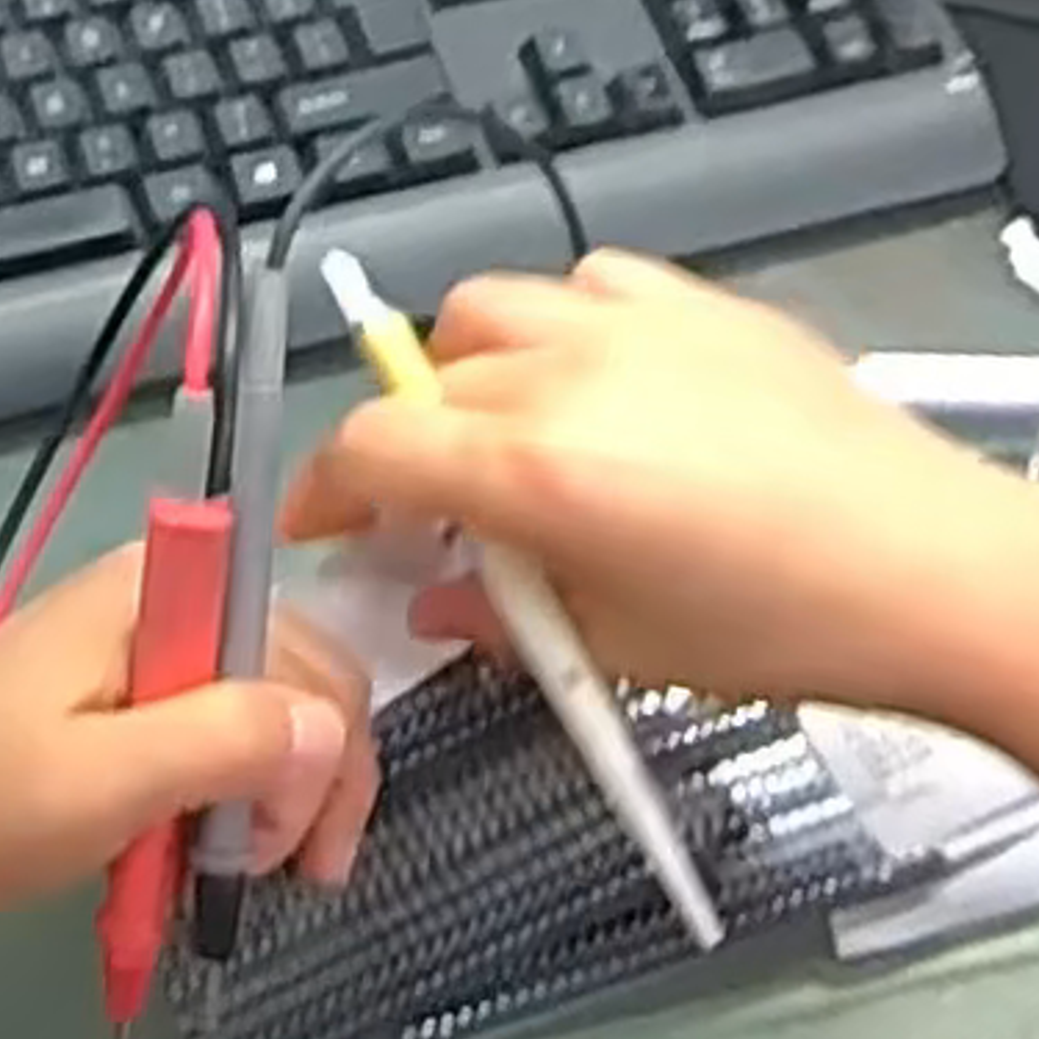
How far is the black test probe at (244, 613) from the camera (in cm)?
35.1
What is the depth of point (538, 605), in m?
0.36
